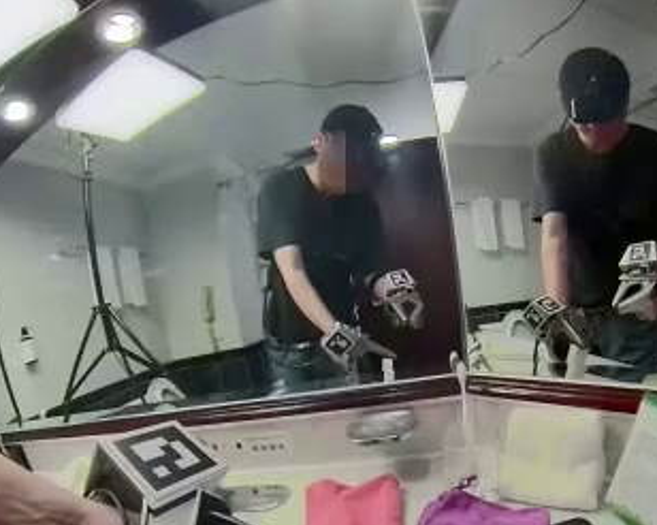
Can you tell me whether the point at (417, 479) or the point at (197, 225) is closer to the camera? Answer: point at (417, 479)
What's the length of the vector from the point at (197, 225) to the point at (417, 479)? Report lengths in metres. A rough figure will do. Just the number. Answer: 2.2
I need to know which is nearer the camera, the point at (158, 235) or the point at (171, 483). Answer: point at (171, 483)
